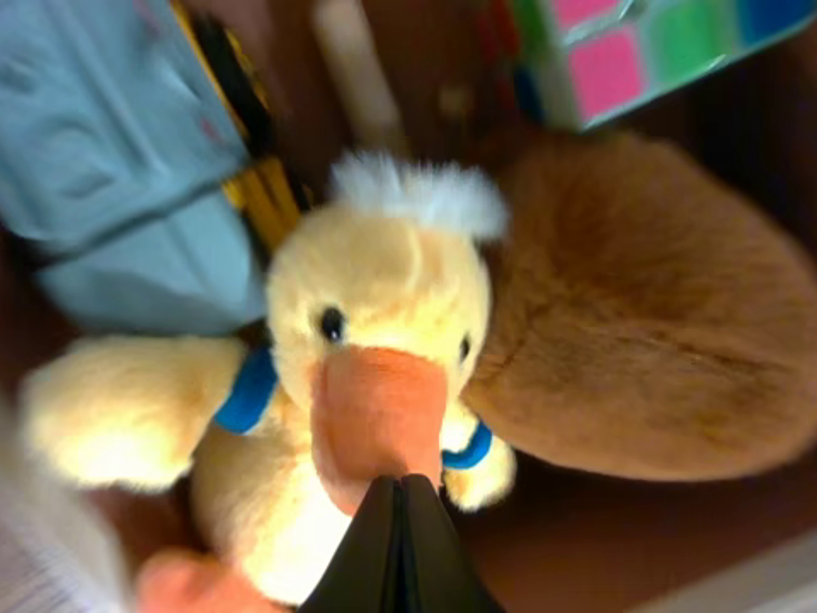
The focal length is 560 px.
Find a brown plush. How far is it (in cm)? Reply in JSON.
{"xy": [664, 368], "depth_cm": 10.8}
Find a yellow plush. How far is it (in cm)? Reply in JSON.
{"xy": [380, 303], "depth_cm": 10.4}
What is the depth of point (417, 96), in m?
0.168
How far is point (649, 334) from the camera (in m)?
0.107
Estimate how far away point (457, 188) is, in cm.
11.0
